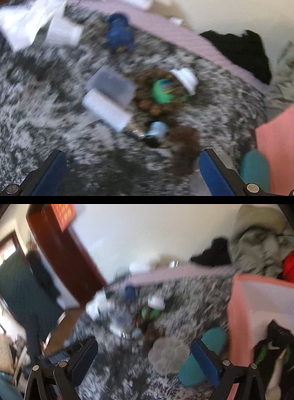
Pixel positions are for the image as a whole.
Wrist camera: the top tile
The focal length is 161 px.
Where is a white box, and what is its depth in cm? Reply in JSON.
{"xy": [106, 110], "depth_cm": 23.0}
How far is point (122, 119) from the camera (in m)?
0.228
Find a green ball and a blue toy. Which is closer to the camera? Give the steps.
Green ball: pixel (166, 91), depth: about 28.4 cm
Blue toy: pixel (119, 33), depth: about 31.8 cm
Comparison: 28.4 < 31.8
Answer: green ball
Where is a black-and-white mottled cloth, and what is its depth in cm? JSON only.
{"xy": [1, 93], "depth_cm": 19.5}
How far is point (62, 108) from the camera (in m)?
0.224
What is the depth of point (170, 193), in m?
0.204
